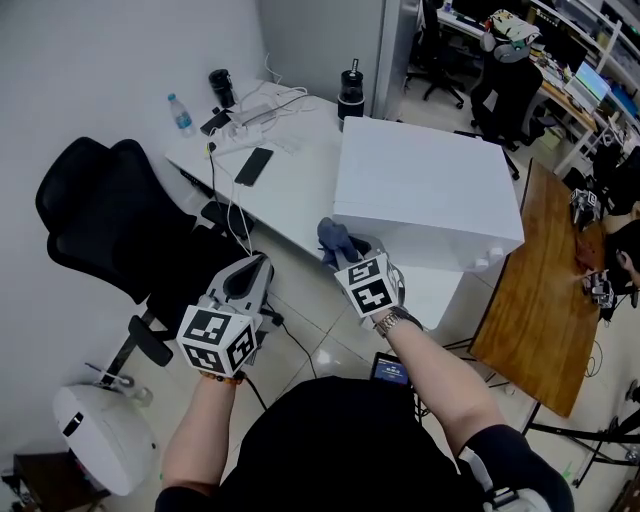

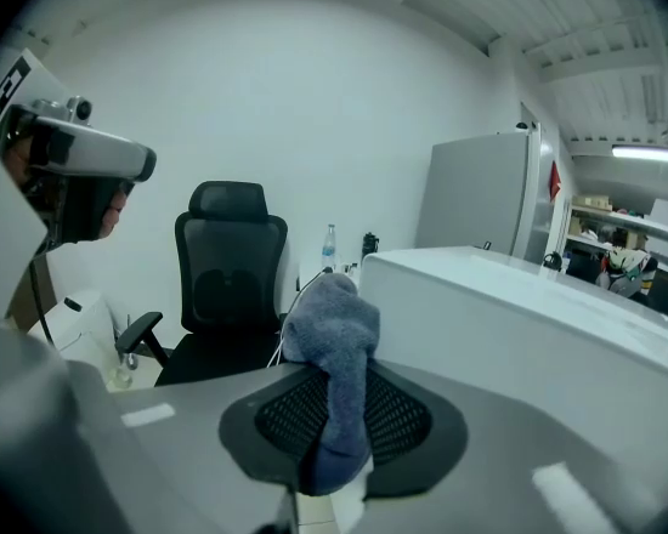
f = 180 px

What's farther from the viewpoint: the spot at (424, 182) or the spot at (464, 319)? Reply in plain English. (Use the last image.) My answer is the spot at (424, 182).
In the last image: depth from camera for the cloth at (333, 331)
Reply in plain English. About 9.0 cm from the camera.
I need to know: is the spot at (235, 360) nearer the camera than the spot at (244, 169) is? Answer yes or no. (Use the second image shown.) Yes.
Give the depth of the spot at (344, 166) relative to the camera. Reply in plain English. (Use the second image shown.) 86.4 cm.
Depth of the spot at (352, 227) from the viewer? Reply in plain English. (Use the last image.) Close to 96.7 cm.
